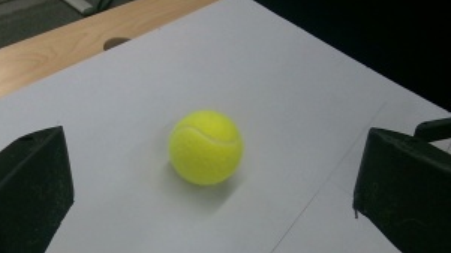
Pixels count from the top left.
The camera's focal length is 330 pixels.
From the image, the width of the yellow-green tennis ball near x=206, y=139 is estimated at 6.1 cm.
